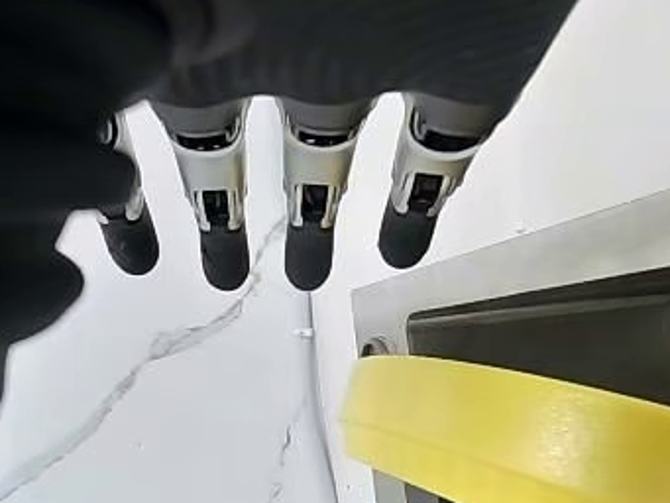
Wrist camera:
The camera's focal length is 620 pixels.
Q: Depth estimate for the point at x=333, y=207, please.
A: About 162 mm
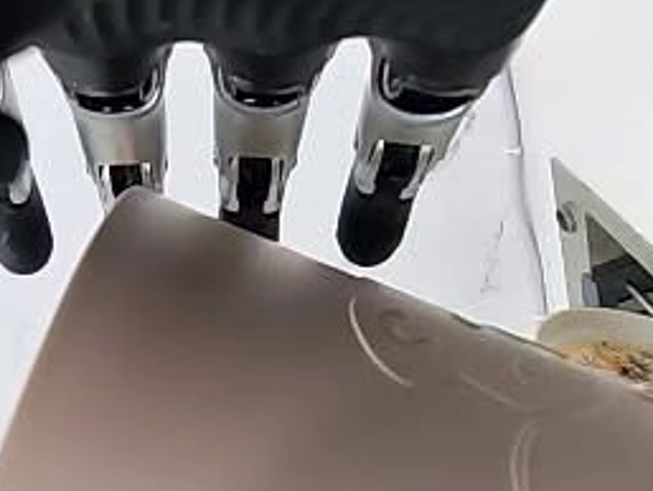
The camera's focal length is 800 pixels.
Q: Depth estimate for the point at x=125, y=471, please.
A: About 96 mm
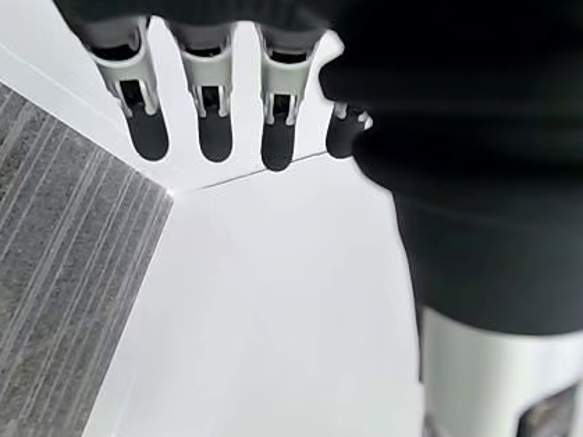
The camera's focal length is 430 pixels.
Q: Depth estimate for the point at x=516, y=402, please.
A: About 63 mm
